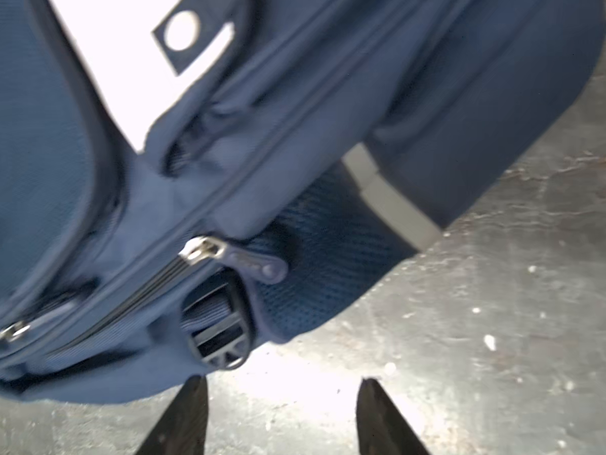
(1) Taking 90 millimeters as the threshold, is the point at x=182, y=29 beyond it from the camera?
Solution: Yes.
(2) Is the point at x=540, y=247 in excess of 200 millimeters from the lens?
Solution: No.
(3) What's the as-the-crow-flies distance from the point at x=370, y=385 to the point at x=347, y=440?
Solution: About 137 millimeters.
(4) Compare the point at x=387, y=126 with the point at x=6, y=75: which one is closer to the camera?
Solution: The point at x=387, y=126.
